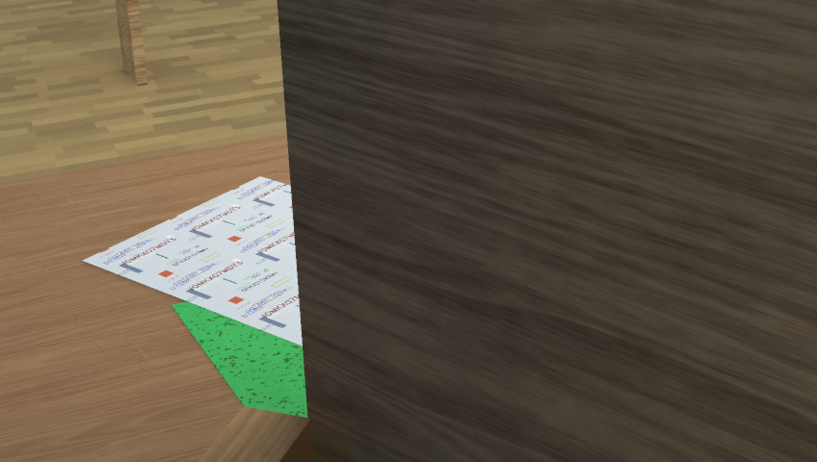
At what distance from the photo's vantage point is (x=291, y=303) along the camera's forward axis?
0.98 meters

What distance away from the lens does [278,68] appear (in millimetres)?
3840

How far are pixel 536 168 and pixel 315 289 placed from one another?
0.639 ft

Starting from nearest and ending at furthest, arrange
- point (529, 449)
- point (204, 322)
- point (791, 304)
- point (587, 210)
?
point (791, 304), point (587, 210), point (529, 449), point (204, 322)

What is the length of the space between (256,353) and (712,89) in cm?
48.9

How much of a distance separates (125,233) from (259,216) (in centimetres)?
11.4

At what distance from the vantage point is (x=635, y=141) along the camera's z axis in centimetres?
54.3

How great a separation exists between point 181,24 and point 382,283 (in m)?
3.74

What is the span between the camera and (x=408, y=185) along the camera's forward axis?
2.138ft

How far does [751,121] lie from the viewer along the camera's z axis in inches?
19.73

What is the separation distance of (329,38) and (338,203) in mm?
91

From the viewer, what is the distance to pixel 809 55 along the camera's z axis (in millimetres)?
474

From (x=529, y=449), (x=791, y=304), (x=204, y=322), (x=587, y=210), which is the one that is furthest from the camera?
(x=204, y=322)

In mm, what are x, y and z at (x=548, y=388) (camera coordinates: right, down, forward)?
(68, 76, 629)

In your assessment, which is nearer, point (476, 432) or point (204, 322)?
point (476, 432)

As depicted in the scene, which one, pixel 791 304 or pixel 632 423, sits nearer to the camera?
pixel 791 304

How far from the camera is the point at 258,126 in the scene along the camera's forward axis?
341.0 cm

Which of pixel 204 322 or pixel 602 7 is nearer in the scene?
pixel 602 7

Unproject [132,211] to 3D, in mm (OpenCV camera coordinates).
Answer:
(-243, -17, 1148)

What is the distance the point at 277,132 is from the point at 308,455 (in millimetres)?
2661

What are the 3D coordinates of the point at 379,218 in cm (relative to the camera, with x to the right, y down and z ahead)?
(-1.5, -0.7, 67.6)

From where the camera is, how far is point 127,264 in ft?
3.45

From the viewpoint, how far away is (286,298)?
991 millimetres
